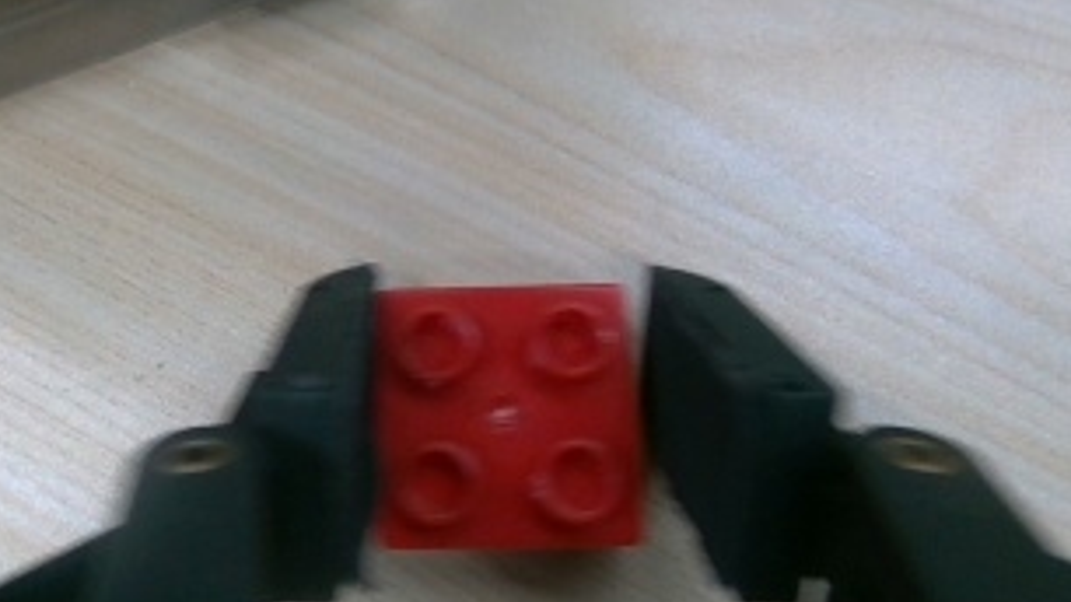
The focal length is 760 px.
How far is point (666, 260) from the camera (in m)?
0.116
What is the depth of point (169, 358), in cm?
11.5
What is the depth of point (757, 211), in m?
0.117
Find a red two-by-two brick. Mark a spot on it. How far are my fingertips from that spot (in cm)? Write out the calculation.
Where the fingertips would meet: pixel (506, 334), depth ≈ 11.2 cm
Red two-by-two brick: pixel (505, 421), depth ≈ 8.7 cm
Forward = object depth − fingertip depth = 8.7 − 11.2 = -2.5 cm
Right of the fingertips ≈ -0.2 cm
Down from the fingertips ≈ 0.8 cm
Straight-line distance = √(forward² + right² + down²) = √((-2.5)² + (-0.2)² + 0.8²) = 2.6 cm
